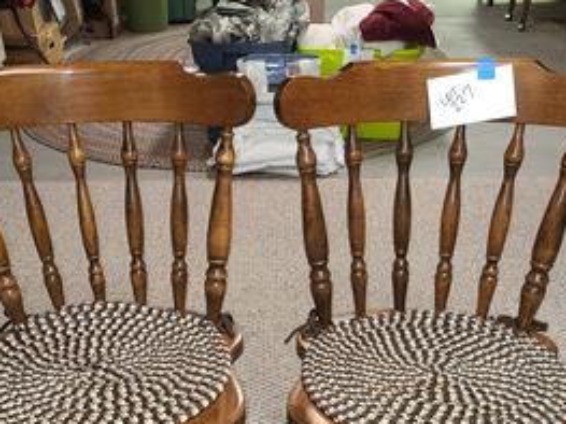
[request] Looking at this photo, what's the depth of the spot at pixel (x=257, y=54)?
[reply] 2.70 m
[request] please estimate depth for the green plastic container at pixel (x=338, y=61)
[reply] 2.78 m
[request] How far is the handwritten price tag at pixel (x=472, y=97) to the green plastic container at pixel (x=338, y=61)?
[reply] 1.40 m
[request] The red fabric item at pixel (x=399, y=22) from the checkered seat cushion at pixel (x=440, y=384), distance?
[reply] 1.84 m
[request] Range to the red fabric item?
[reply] 2.94 m
